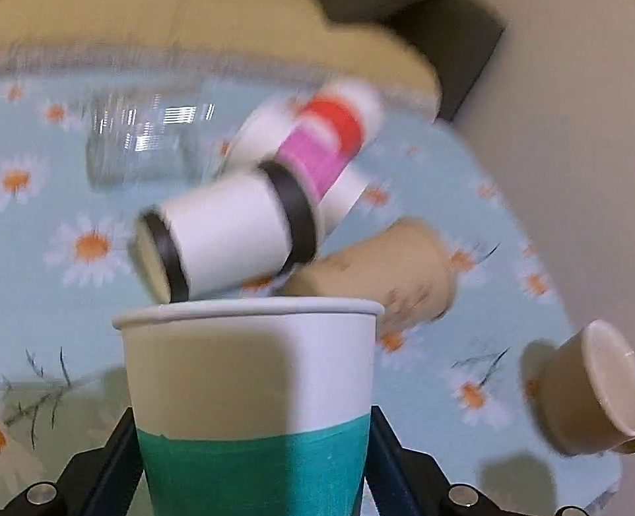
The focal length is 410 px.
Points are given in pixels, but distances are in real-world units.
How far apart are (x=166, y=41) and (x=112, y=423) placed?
2.157ft

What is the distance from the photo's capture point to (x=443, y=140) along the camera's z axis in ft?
1.714

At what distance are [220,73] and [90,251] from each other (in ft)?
1.818

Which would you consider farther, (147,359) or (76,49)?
(76,49)

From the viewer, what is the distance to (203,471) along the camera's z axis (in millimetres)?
72

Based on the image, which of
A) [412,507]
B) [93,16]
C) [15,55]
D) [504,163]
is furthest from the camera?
[504,163]

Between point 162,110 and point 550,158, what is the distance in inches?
28.28

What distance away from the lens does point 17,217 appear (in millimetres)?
222

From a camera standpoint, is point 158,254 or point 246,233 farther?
point 246,233

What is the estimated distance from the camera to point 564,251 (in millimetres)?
667

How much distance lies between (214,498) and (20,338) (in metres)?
0.174

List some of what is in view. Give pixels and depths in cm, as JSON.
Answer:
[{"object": "black-banded cup", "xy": [228, 241], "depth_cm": 20.5}, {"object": "brown mug", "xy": [591, 387], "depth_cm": 22.9}, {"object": "teal-banded paper cup", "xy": [251, 466], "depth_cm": 7.2}, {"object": "tan cup", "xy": [379, 274], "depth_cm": 22.1}]

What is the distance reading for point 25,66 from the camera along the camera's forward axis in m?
0.527

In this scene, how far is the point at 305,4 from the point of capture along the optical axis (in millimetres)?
843

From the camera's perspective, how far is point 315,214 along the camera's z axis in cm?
22.6

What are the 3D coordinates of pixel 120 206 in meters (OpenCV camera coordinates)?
(-0.135, -0.039, 0.259)

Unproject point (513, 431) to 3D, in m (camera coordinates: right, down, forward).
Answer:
(0.149, 0.120, 0.257)

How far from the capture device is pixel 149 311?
2.99 inches
